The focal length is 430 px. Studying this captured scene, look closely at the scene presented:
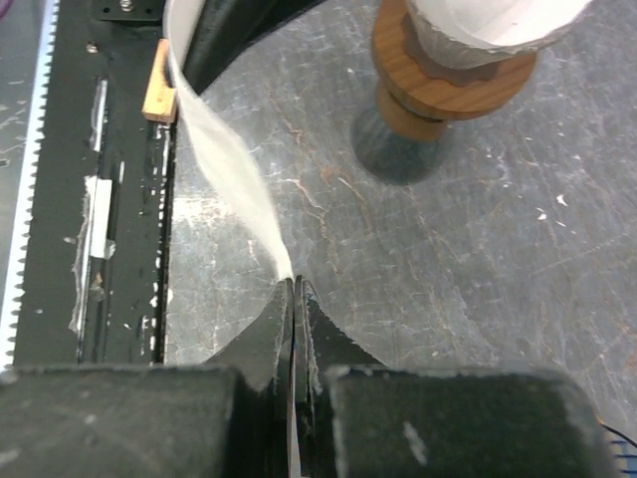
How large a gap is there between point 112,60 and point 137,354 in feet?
0.881

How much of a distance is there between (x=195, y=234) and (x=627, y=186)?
39.4 cm

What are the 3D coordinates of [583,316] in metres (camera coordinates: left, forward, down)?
(-0.228, 0.378, 0.066)

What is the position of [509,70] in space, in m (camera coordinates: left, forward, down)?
(-0.112, 0.257, -0.099)

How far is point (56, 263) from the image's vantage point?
351 mm

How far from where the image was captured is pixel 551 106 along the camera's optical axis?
417 mm

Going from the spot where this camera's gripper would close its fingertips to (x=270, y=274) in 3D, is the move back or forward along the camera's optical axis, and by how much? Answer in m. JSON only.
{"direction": "forward", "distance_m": 0.216}

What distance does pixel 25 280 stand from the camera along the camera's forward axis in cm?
34.6

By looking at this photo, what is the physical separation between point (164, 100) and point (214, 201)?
0.331ft

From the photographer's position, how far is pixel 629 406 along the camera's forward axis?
1.197ft

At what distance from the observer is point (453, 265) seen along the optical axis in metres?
0.378

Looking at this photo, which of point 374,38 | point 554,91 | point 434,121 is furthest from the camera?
point 554,91

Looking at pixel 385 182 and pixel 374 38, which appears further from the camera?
pixel 385 182

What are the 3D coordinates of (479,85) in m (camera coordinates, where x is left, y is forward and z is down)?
(-0.093, 0.255, -0.090)

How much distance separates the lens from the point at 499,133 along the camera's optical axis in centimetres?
40.7

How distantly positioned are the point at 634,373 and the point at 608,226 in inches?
5.01

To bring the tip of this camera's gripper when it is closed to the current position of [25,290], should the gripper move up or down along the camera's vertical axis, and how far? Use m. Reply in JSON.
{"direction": "down", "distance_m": 0.025}

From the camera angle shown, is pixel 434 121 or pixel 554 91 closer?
pixel 434 121

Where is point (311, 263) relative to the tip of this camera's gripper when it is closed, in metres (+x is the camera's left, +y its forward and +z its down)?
(-0.001, 0.220, 0.004)

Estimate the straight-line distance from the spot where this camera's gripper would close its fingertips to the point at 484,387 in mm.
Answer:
118

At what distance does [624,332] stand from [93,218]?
46.7 centimetres

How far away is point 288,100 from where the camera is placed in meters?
0.399

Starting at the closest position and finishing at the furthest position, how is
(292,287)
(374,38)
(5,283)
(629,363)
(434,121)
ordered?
1. (292,287)
2. (374,38)
3. (434,121)
4. (5,283)
5. (629,363)

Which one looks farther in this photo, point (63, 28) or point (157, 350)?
point (63, 28)

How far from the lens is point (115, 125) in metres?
0.380

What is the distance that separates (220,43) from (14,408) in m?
0.129

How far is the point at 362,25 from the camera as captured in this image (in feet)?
1.381
